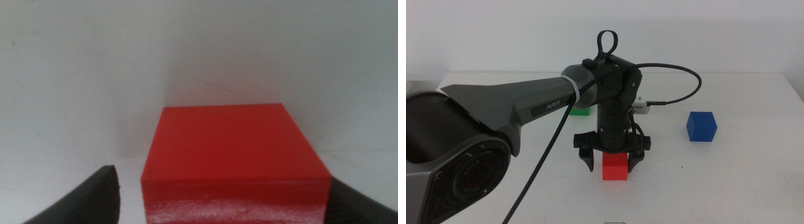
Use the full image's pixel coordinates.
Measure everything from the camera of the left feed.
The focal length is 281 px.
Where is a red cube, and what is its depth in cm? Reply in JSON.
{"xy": [233, 156], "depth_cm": 8.5}
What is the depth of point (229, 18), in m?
0.107
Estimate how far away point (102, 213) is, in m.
0.099
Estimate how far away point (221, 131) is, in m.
0.098
